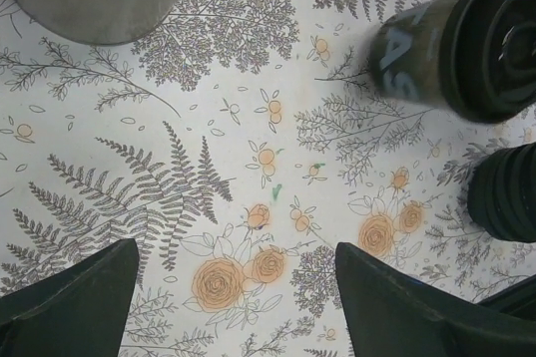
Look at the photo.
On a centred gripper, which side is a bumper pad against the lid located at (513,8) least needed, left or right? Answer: left
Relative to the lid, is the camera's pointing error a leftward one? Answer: yes
